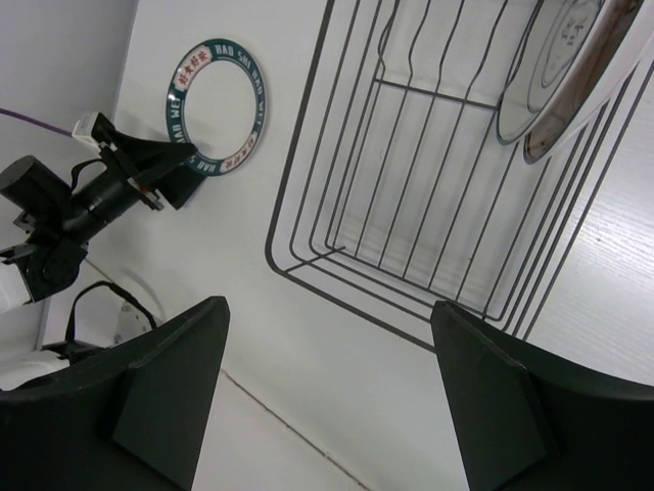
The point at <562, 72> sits 28.6 centimetres from the camera.
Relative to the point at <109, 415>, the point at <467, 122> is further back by 33.5 centimetres.
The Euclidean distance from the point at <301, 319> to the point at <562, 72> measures 38.9 centimetres.
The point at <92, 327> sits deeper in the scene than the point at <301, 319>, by 21.1 centimetres.
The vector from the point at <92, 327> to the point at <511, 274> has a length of 72.5 centimetres.
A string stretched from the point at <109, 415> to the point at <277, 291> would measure 47.6 centimetres.
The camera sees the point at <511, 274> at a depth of 40.3 centimetres.
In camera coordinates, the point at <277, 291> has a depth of 54.5 centimetres.
